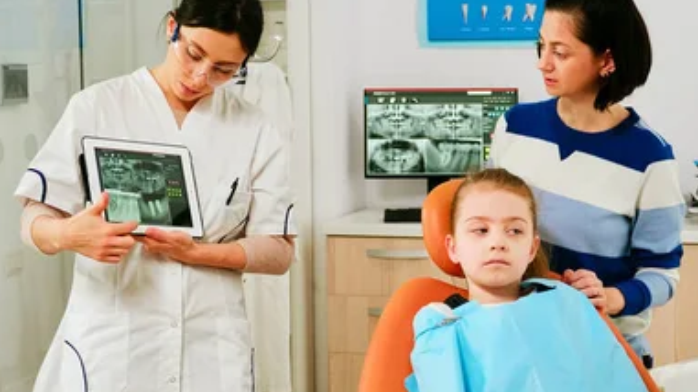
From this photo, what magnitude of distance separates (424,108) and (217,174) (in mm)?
1871

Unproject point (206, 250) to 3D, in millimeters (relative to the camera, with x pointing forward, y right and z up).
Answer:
(2028, -226, -85)

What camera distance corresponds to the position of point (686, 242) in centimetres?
343

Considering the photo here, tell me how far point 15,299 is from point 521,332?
1.41m

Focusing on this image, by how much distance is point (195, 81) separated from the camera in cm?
206

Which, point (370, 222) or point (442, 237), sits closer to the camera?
point (442, 237)

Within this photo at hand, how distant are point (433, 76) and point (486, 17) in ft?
0.82

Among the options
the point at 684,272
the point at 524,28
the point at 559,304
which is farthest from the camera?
the point at 524,28

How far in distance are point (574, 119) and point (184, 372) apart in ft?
2.44

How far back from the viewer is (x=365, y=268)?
12.0ft

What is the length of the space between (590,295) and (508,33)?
87.5 inches

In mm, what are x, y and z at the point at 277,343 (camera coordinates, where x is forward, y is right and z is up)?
(3599, -201, -414)

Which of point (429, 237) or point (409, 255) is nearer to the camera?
point (429, 237)

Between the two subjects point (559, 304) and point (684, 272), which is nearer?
point (559, 304)

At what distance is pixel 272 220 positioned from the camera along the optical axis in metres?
2.14

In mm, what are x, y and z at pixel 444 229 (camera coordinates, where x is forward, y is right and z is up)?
(2021, 150, -53)

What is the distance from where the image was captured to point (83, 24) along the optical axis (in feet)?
10.2

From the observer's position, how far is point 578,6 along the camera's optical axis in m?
1.95

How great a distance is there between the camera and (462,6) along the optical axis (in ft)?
13.5

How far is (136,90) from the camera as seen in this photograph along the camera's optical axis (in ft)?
7.05

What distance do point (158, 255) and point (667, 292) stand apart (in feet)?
2.65

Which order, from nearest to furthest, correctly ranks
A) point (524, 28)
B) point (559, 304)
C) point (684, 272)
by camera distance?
point (559, 304) → point (684, 272) → point (524, 28)

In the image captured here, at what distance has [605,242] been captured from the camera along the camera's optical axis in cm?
201
